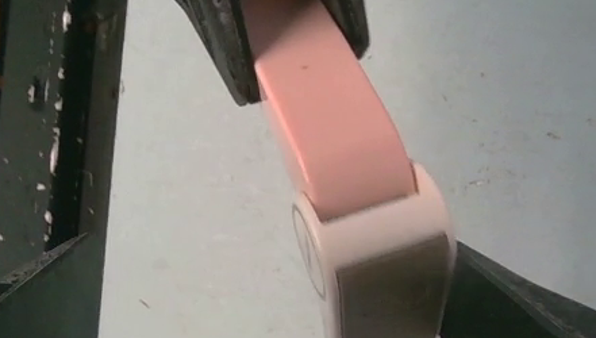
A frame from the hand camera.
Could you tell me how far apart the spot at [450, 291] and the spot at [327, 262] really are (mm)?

35 millimetres

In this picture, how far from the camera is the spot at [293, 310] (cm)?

28.6 centimetres

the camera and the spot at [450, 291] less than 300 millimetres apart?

yes

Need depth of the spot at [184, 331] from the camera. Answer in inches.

11.6 inches

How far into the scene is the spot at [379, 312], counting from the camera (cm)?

12.1 centimetres

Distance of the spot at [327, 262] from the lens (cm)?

11.1 centimetres

